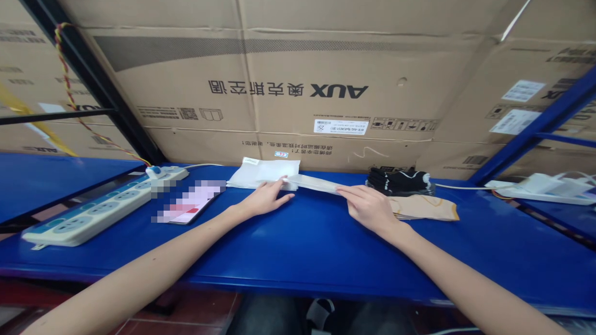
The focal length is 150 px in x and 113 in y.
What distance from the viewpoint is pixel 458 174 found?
1.740ft

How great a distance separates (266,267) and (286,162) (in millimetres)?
347

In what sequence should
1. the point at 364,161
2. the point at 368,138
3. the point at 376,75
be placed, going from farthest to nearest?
the point at 364,161
the point at 368,138
the point at 376,75

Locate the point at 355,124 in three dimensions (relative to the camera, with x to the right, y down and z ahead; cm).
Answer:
(15.7, -15.5, 41.7)

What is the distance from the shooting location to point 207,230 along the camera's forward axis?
0.264m

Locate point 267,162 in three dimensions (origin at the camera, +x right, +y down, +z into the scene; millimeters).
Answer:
(-98, -20, 517)

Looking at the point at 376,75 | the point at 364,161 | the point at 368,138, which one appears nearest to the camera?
the point at 376,75

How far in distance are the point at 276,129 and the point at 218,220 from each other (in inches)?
13.20

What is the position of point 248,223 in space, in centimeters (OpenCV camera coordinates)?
(-9.5, 14.3, 30.5)

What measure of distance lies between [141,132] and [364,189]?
2.269ft

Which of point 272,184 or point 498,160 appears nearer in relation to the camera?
point 272,184

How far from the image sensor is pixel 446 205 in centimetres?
36.4

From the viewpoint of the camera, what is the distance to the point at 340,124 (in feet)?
1.380

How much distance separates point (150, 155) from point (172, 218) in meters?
0.384

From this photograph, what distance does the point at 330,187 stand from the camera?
0.353 m

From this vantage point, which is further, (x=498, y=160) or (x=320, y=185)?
(x=498, y=160)

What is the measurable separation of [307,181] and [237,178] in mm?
218

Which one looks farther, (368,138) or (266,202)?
(368,138)

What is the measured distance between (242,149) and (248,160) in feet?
0.194

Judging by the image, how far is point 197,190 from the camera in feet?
1.767

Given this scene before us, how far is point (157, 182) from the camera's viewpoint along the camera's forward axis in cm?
43.0

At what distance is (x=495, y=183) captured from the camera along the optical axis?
482 mm

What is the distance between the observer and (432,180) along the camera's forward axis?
53.5 centimetres
